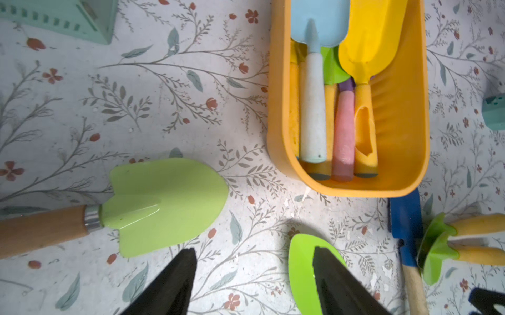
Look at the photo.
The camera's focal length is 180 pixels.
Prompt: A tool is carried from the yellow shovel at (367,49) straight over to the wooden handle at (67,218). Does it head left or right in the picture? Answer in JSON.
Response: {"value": "left"}

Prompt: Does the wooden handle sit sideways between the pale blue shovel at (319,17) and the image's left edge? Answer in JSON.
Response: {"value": "yes"}

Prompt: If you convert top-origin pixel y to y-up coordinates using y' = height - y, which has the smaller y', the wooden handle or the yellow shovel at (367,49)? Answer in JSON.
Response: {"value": "the wooden handle"}

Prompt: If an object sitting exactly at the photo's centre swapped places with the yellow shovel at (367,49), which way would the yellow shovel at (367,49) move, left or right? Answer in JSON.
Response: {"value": "left"}

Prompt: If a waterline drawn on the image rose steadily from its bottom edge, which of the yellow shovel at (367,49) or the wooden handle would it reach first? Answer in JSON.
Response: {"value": "the wooden handle"}

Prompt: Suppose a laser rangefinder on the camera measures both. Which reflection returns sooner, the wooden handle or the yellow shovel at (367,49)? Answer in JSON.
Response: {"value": "the wooden handle"}

